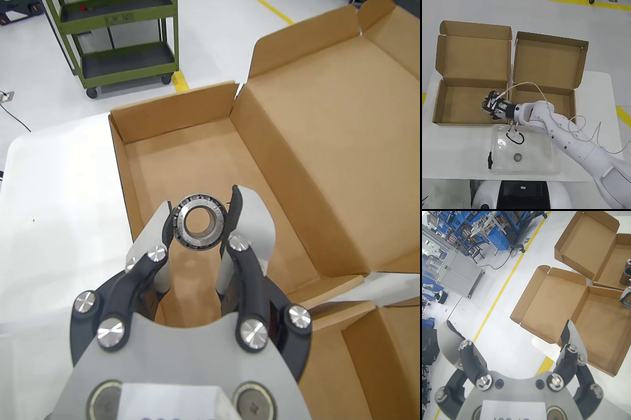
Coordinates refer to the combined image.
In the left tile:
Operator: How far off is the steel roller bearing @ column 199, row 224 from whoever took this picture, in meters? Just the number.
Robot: 0.266
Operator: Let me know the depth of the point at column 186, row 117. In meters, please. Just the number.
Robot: 0.312
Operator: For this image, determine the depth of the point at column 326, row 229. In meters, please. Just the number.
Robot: 0.223
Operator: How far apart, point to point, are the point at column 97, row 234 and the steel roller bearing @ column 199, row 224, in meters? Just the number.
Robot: 0.147
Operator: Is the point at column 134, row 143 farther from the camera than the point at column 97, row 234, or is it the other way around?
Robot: point at column 134, row 143
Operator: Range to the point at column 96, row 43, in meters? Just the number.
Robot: 1.138
